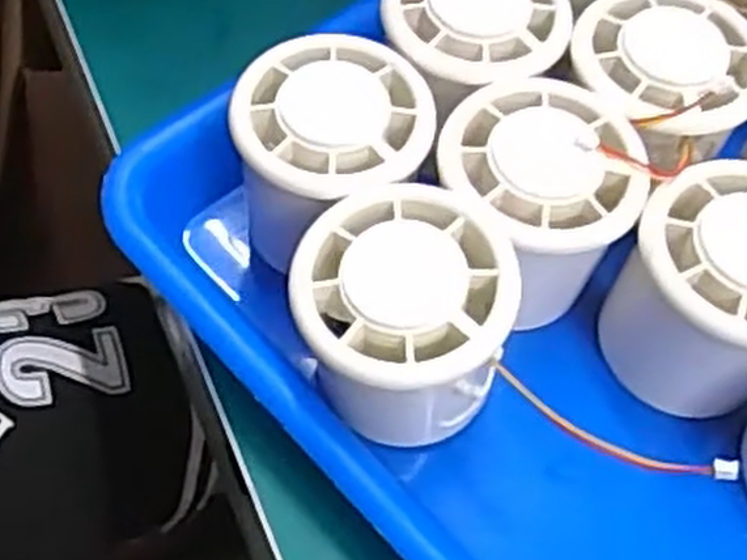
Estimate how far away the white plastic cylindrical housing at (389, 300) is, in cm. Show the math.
Edges: (405, 183), (405, 449)
Physical span ≈ 7.3 cm
Span in pixels = 449 − 183 = 266 px
Focal length ≈ 1040 px
Distance = focal length × physical span / span in pixels = 1040 × 7.3 / 266 = 28.5 cm
